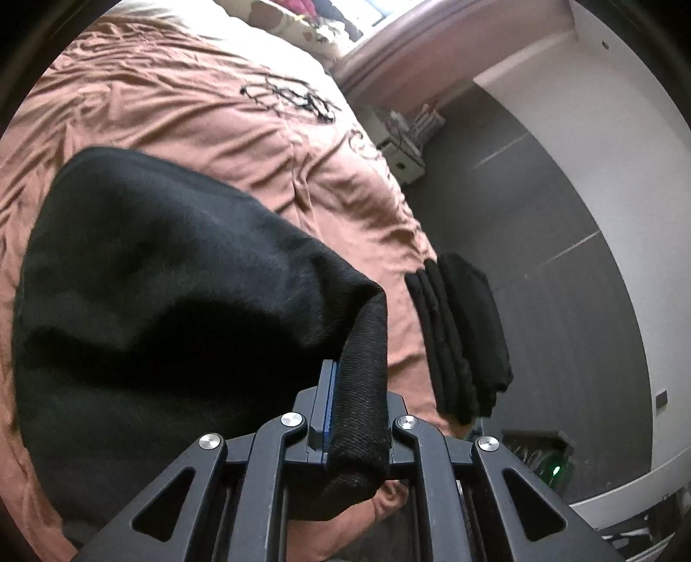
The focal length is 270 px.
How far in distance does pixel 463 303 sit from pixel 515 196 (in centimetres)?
116.2

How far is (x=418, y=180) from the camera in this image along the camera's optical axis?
5.098ft

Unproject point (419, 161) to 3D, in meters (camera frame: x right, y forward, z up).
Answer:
(0.445, 1.416, 0.829)

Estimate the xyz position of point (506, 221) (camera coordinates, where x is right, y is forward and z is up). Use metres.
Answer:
(0.855, 1.196, 0.412)

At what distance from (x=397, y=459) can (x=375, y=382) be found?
0.101 feet

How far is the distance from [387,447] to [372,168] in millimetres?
612

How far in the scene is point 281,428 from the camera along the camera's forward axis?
0.073 m

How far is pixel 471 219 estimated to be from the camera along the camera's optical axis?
133.7 cm

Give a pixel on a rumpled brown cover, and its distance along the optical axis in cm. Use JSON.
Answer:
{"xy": [242, 143], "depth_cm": 32.9}

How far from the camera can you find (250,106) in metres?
0.379

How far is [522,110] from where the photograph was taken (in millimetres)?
1033

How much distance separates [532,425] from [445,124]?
6.208 feet

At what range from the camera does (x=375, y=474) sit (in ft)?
0.203

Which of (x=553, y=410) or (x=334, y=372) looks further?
(x=553, y=410)

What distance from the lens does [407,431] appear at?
73mm

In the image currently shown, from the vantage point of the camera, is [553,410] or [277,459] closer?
[277,459]

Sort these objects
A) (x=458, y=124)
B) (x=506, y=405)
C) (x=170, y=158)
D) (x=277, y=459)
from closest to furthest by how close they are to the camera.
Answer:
(x=277, y=459)
(x=170, y=158)
(x=506, y=405)
(x=458, y=124)

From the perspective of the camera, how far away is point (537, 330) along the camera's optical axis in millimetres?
1082
